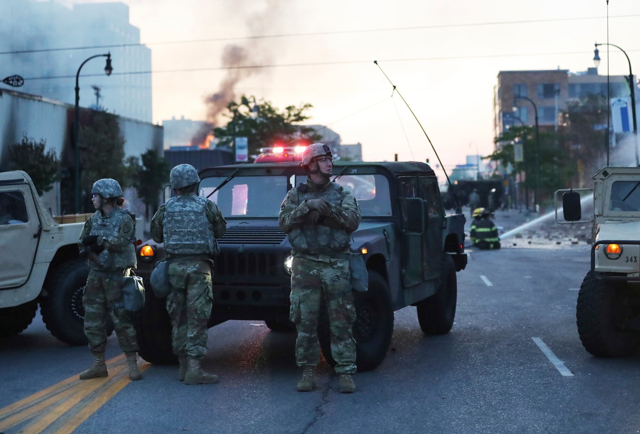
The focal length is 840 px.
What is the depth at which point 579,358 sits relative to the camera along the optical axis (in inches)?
317

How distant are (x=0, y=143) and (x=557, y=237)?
76.8 feet

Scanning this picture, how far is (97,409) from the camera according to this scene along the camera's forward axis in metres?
6.16

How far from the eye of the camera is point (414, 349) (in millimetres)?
8828

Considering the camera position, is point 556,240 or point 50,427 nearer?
point 50,427

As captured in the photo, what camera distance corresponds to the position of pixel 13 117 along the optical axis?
36844mm

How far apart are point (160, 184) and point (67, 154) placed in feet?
27.5

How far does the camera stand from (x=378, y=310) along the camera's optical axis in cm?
754

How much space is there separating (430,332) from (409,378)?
2.73m

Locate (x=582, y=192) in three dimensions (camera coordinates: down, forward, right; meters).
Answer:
(-0.29, 9.83, 3.08)

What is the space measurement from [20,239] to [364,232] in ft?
12.4

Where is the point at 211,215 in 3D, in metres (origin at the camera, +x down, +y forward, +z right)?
(-0.02, 7.05, -0.92)

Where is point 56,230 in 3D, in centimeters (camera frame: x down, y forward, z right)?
(15, 927, -292)

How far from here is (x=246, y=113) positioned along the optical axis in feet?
219

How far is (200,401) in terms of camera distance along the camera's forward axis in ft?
20.9

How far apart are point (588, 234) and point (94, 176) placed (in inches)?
928

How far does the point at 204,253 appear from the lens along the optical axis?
695 cm

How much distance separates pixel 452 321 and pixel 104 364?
14.5ft

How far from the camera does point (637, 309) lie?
7.97 m

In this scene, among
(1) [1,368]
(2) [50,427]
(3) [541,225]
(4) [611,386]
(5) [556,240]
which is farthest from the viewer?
(3) [541,225]

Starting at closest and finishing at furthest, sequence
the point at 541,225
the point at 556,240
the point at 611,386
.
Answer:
the point at 611,386 → the point at 556,240 → the point at 541,225

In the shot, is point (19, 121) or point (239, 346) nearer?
point (239, 346)

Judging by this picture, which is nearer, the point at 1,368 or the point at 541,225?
the point at 1,368
